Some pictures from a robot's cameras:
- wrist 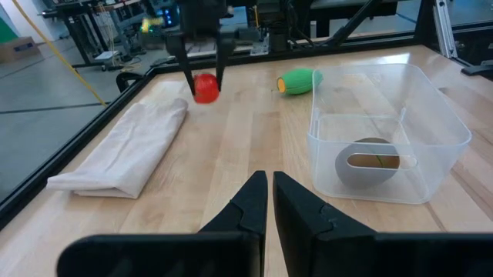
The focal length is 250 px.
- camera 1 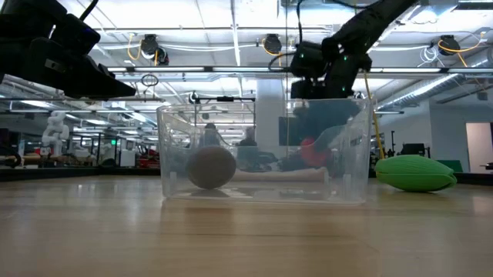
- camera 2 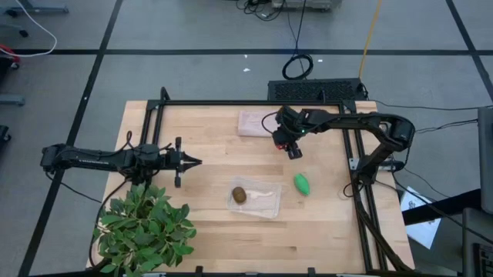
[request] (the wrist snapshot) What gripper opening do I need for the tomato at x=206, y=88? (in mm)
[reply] 35
